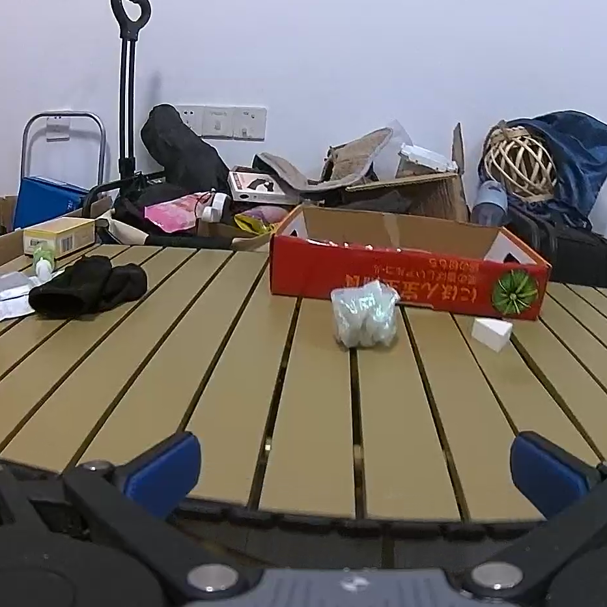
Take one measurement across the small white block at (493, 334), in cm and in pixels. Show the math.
Physical span ≈ 4.4 cm
Edge pixels: (470, 330), (510, 338)
Apparent span = √((510 - 470)² + (338 - 330)²) = 41 px
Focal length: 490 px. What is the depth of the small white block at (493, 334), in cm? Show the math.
Distance from the camera = focal length · physical span / apparent span = 490 · 4.4 / 41 = 52.6 cm
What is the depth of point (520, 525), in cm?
25.2
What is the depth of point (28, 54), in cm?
107.0
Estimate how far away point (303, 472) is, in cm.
28.5
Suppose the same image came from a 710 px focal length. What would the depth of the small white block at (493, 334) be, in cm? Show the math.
Distance from the camera = focal length · physical span / apparent span = 710 · 4.4 / 41 = 76.2 cm
